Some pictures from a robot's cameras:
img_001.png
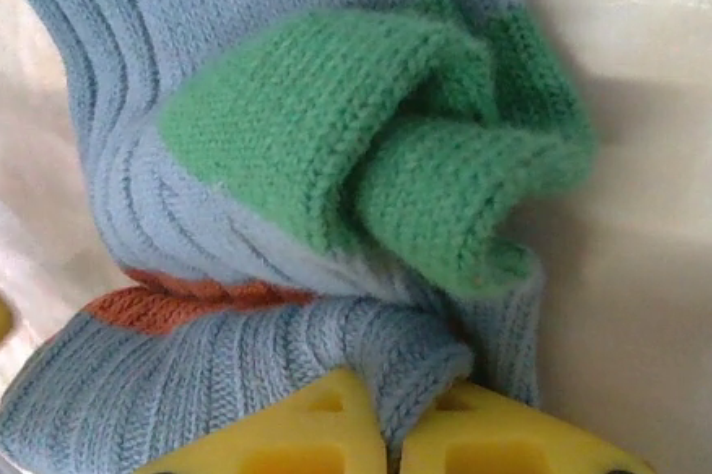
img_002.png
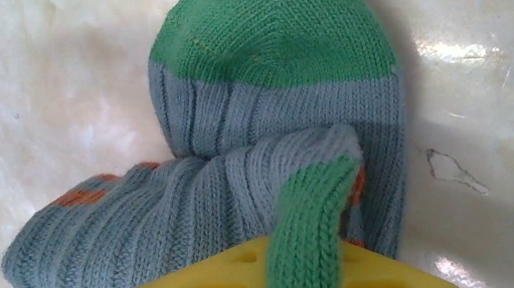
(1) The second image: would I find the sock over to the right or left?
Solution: left
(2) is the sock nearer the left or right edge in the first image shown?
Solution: left
